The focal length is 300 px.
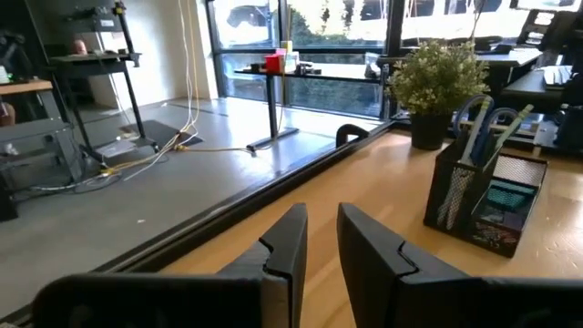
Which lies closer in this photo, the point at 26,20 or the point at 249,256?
the point at 249,256

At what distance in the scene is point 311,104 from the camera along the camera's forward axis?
3907 mm

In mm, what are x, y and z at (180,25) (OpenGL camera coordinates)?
(-1777, 2227, -4591)

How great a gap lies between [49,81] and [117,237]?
1374 mm

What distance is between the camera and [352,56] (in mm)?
3268

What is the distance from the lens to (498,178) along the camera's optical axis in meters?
0.498

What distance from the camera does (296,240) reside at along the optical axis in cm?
7.5

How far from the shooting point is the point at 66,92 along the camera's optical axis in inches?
95.79

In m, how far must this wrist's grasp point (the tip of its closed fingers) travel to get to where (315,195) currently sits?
0.376

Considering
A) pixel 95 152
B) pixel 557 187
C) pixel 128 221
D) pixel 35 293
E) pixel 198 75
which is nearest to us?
pixel 557 187

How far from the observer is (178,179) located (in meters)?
2.425

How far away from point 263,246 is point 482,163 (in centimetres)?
40.6

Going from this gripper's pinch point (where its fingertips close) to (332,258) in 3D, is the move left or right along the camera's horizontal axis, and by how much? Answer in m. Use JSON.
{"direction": "right", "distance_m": 0.035}

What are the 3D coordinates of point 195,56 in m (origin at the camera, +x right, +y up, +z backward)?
(-1.578, 1.774, -4.693)

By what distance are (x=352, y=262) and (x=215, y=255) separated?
0.980 ft

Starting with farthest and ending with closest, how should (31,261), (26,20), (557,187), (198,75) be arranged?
(198,75) → (26,20) → (31,261) → (557,187)

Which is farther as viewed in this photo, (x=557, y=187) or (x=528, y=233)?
(x=557, y=187)

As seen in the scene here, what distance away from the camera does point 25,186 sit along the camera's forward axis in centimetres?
228.9

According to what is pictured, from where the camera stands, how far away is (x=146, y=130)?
3565 mm

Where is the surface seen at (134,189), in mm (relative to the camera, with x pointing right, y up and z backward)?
(-1244, -179, -2284)

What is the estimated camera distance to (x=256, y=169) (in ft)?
8.335

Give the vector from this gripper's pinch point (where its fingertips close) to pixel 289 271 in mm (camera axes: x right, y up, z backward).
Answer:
(-11, -2, 49)

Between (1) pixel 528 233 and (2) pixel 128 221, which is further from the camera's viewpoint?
(2) pixel 128 221

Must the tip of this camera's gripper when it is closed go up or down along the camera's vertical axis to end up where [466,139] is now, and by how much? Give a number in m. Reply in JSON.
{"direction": "up", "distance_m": 0.056}

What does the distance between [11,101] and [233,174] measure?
5.710 feet

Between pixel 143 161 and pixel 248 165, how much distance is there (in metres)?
1.017

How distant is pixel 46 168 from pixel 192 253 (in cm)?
291.5
